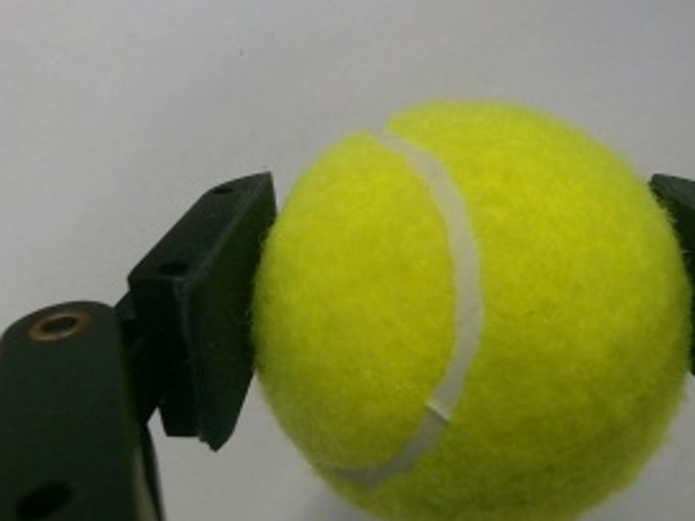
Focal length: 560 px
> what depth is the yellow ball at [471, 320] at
72 millimeters.
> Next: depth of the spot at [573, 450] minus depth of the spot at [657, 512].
-92 millimeters.
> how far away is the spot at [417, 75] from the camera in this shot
226 millimeters.
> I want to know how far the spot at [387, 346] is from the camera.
76 millimeters.
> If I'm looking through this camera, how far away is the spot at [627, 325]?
72 millimeters.
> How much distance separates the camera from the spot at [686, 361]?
80 millimeters.
